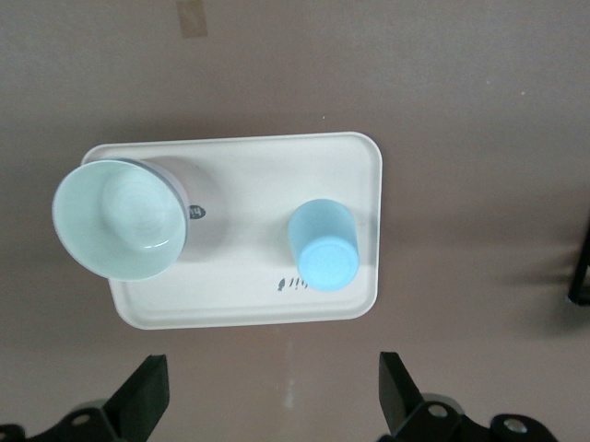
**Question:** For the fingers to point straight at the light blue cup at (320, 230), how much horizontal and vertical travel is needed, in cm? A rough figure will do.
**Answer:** 3 to the right; 4 up

